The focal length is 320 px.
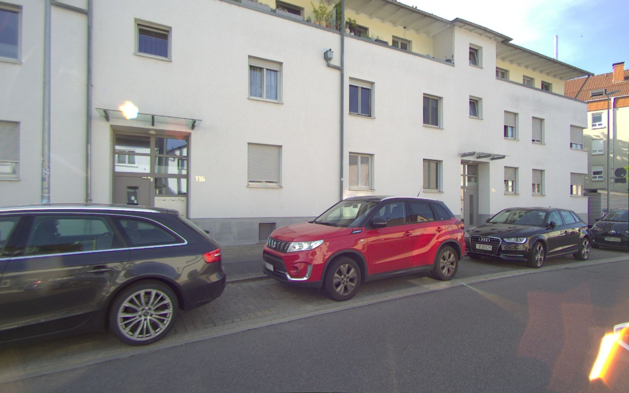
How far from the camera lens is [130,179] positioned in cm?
945

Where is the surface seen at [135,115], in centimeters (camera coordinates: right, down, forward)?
(-504, -223, 894)

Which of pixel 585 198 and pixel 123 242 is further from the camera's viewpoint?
pixel 585 198

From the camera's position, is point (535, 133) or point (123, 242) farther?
point (535, 133)

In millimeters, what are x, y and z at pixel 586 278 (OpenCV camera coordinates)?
(5280, 1507, 6322)

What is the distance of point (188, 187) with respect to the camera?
31.4 ft

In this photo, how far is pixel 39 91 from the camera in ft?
26.3

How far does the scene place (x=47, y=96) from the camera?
792 centimetres

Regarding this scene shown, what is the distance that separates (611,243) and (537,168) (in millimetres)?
7985

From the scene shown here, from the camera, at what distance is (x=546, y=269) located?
7.22 m

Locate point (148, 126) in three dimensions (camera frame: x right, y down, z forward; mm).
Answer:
(-4832, -2004, 9247)

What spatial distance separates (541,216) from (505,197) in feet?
30.0

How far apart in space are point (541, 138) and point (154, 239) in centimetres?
2074

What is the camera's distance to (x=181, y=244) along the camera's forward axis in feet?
12.6

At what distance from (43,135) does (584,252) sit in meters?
14.4

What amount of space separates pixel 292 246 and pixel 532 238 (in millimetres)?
6119

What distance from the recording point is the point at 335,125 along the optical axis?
11918mm

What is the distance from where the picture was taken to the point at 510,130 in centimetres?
1709

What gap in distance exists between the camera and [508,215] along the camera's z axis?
9883mm

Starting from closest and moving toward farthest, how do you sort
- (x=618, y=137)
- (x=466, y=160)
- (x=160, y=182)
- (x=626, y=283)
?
(x=626, y=283) < (x=160, y=182) < (x=466, y=160) < (x=618, y=137)

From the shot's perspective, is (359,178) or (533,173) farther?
(533,173)

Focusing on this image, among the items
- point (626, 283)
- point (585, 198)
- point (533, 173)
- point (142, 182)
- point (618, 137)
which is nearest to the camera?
point (626, 283)

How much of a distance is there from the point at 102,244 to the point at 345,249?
3348 mm
